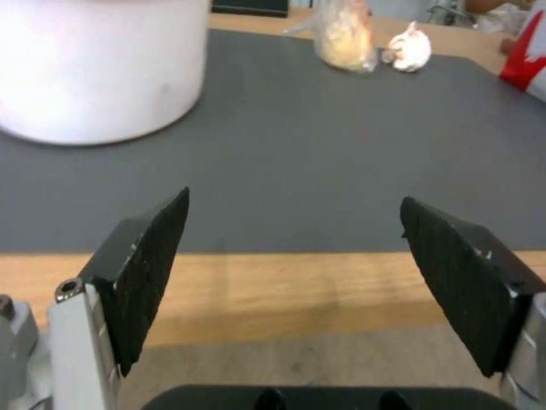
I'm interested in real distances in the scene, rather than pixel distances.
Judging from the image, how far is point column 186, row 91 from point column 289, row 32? Approximately 297 mm
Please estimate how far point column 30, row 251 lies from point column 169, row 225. Approximately 104 mm
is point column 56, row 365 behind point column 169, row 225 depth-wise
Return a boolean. False
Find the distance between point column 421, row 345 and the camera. Approximately 1043 mm
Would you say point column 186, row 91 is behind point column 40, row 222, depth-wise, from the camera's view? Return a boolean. True
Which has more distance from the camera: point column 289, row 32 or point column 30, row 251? Point column 289, row 32
